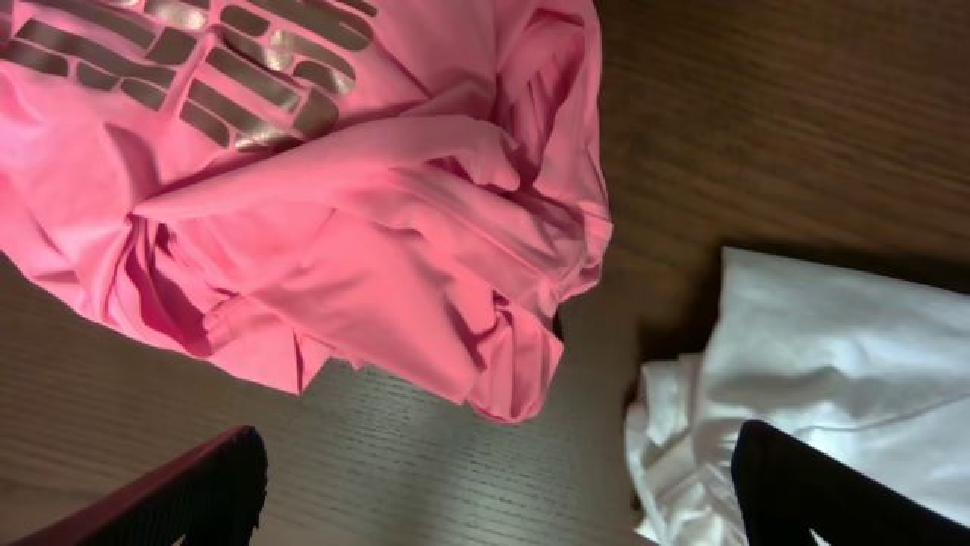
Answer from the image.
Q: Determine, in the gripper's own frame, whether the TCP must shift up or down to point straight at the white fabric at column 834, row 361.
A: Down
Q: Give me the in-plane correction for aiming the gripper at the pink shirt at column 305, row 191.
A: Left: 3.1 inches, up: 0.4 inches
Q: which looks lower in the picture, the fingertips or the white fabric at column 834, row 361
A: The fingertips
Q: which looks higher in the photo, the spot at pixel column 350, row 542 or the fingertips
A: The fingertips
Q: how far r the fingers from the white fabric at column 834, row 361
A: 8.8 inches
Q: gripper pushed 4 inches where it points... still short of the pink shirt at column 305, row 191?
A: Yep
